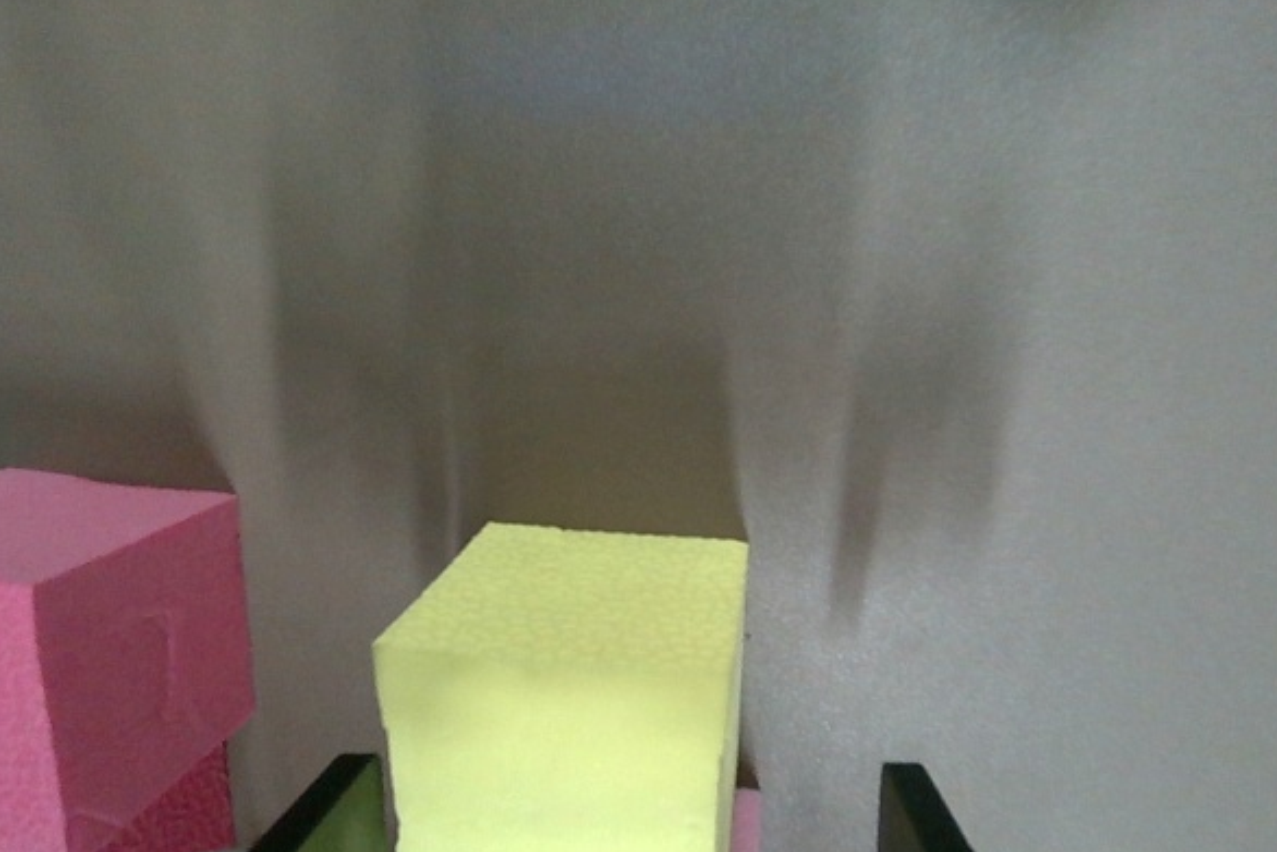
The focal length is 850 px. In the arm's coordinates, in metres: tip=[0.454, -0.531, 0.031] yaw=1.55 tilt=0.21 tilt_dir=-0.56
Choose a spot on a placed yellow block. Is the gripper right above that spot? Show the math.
Placed yellow block: at (572, 750)
Going straight down, the gripper lands at: (633, 805)
Error right in the image ≈ -0.007 m
Error up in the image ≈ 0.025 m
Image right, in the arm's axes = (cos(yaw), sin(yaw)) = (cos(1.55), sin(1.55)) = (0.021, 1.000)
Image up, in the arm's axes = (-sin(yaw), cos(yaw)) = (-1.000, 0.021)
Move = error right · image right + error up · image up = -0.007 · (0.021, 1.000) + 0.025 · (-1.000, 0.021) = (-0.025, -0.006) m
New position = tip + move = (0.454, -0.531) + (-0.025, -0.006) = (0.429, -0.537) m
Length of the move = √((-0.025)² + (-0.006)²) = 0.026 m
Lined up (within 0.02 m)? 0.026 ≥ 0.02, so no
